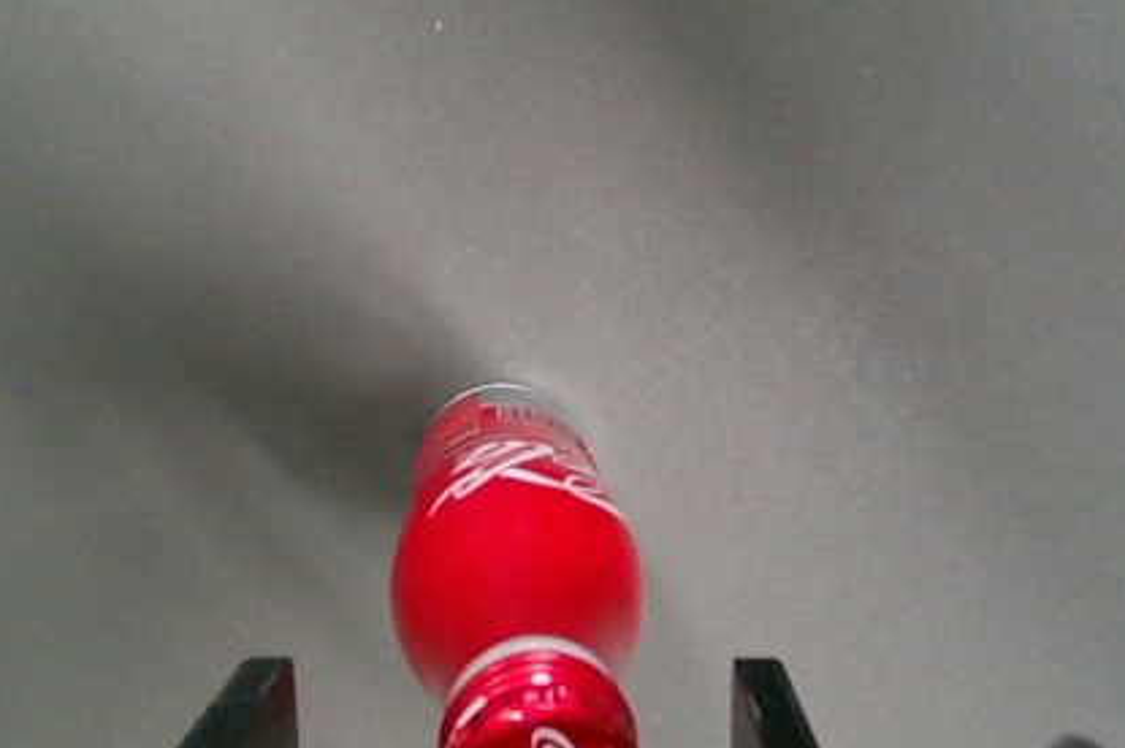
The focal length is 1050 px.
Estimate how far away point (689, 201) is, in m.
0.32
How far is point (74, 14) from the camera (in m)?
0.29
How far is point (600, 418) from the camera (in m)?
0.32
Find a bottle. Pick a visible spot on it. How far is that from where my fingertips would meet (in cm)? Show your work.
Where the fingertips would meet: at (499, 699), depth ≈ 15.5 cm
Bottle: at (513, 575), depth ≈ 17.6 cm
Forward = object depth − fingertip depth = 17.6 − 15.5 = 2.1 cm
Right of the fingertips ≈ 0.1 cm
Down from the fingertips ≈ -1.4 cm
Distance = √(forward² + right² + down²) = √(2.1² + 0.1² + (-1.4)²) = 2.5 cm
